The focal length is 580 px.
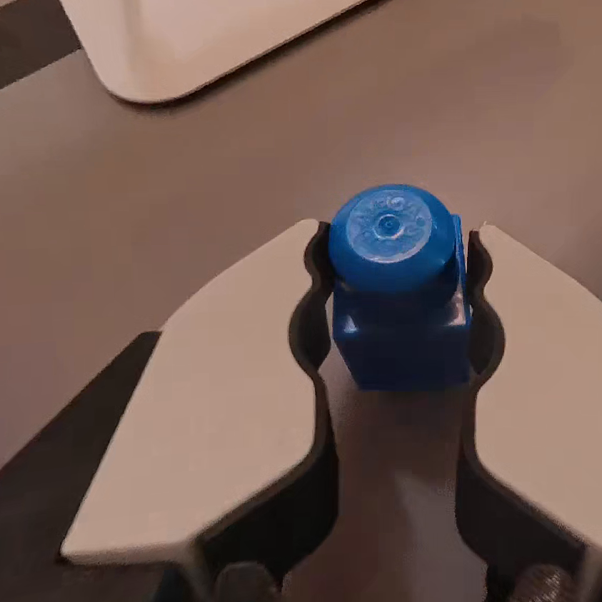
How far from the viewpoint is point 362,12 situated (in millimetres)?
226

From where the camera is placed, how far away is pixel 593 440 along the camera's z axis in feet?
0.230

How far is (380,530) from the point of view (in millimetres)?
156

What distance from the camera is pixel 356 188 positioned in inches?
7.75

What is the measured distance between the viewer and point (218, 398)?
84 mm

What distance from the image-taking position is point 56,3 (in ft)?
0.892

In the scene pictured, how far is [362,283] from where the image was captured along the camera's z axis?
0.378ft

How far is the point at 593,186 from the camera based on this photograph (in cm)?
17.2

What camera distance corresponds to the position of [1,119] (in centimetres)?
25.3
